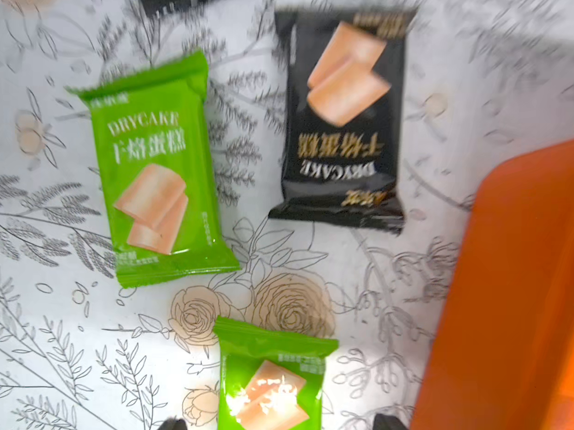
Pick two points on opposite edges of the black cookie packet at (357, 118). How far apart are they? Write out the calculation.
Physical size ~ 4.2 cm
Opposite edges: (287, 115), (400, 121)
Size in the image = sqrt((400 - 287)**2 + (121 - 115)**2) = 113 px
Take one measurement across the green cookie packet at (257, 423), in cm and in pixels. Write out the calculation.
Physical size ~ 4.3 cm
Opposite edges: (219, 420), (321, 428)
Size in the image = sqrt((321 - 219)**2 + (428 - 420)**2) = 102 px
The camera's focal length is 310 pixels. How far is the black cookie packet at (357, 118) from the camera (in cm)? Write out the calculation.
Depth = focal length * physical size / size in the image = 310 * 4.2 / 113 = 11.5 cm
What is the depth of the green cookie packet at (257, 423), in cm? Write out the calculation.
Depth = focal length * physical size / size in the image = 310 * 4.3 / 102 = 13.1 cm
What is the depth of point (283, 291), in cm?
13.9
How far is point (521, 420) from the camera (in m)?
0.08
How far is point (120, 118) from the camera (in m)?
0.12
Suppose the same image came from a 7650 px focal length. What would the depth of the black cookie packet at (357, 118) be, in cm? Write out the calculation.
Depth = focal length * physical size / size in the image = 7650 * 4.2 / 113 = 284.3 cm
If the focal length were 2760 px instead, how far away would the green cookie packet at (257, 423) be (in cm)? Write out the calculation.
Depth = focal length * physical size / size in the image = 2760 * 4.3 / 102 = 116.4 cm
